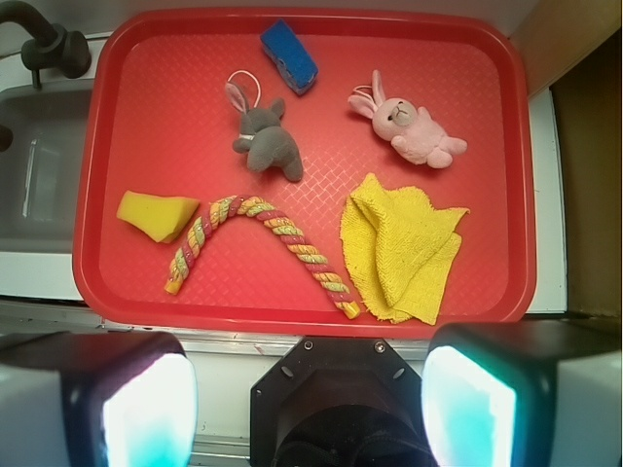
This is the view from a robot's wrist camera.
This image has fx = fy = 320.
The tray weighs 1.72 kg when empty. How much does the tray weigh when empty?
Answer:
The tray weighs 1.72 kg when empty.
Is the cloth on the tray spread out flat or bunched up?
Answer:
Bunched up
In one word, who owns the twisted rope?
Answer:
Unknown
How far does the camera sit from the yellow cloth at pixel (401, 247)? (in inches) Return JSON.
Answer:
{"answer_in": 10.3}
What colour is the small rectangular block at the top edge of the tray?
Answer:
The small block is blue.
